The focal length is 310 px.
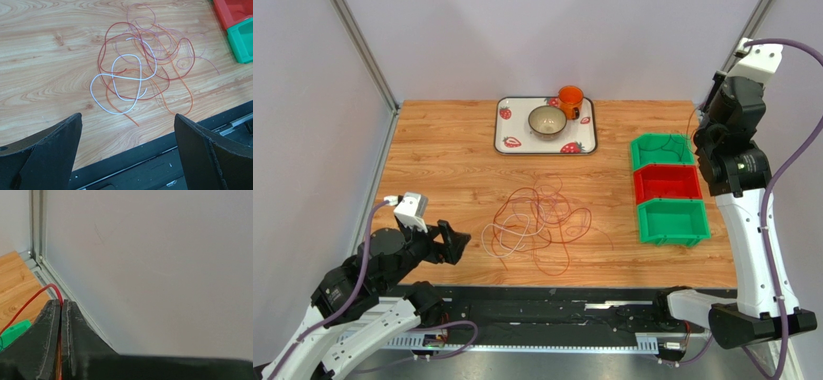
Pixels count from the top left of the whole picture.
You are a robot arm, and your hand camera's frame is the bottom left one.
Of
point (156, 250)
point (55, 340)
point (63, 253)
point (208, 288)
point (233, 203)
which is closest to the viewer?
point (55, 340)

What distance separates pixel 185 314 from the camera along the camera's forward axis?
472mm

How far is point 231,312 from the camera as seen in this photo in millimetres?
410

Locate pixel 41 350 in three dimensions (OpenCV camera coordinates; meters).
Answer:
(-0.024, 0.018, 0.084)

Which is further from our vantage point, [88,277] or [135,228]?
[88,277]

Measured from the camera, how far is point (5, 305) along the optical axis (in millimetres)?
645

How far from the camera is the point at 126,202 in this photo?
46.1cm

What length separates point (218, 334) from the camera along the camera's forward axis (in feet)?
1.447

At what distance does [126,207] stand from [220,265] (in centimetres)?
16.2

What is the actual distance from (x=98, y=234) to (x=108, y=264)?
2.35 inches

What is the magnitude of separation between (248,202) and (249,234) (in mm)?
33

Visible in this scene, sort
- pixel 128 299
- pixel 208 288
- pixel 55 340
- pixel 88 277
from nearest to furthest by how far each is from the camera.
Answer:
1. pixel 55 340
2. pixel 208 288
3. pixel 128 299
4. pixel 88 277

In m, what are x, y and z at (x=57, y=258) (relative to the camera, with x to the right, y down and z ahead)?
(-0.167, -0.064, 0.735)

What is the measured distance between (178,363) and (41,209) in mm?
685

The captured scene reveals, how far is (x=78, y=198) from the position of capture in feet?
1.818

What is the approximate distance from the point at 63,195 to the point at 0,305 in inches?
10.80

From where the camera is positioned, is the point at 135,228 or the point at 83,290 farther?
the point at 83,290

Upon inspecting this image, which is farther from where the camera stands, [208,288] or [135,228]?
[135,228]

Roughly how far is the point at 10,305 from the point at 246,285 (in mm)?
471

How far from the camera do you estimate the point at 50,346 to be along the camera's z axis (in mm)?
88

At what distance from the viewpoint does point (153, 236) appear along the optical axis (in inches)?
17.81

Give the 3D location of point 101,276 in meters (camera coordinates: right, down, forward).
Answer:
(-0.051, -0.016, 0.610)

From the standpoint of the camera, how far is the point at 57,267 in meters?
0.761
